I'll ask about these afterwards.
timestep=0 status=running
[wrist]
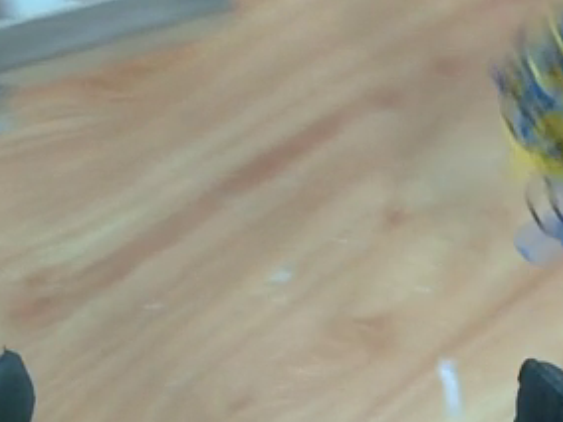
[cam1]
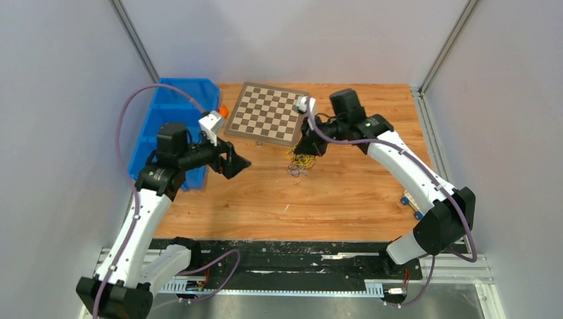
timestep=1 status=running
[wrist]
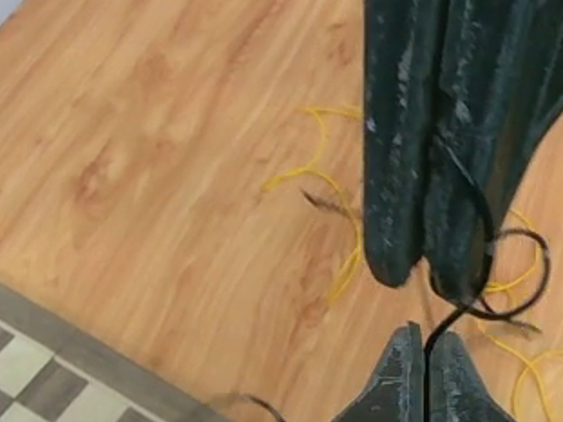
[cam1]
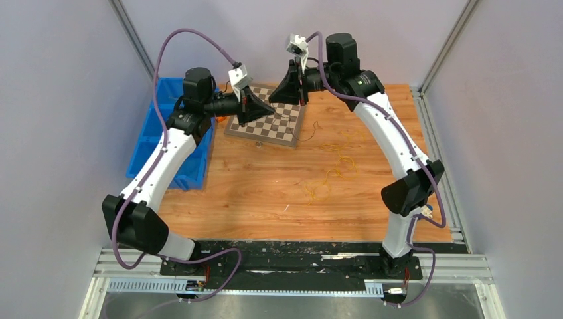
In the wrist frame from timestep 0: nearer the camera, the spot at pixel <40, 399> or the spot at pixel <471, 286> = spot at pixel <40, 399>
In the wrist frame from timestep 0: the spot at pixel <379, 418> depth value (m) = 0.432
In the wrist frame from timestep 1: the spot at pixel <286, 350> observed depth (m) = 0.519
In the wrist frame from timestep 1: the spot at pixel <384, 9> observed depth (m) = 0.093
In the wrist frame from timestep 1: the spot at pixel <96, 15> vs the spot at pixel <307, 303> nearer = spot at pixel <307, 303>
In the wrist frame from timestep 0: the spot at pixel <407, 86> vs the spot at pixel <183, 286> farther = spot at pixel <407, 86>
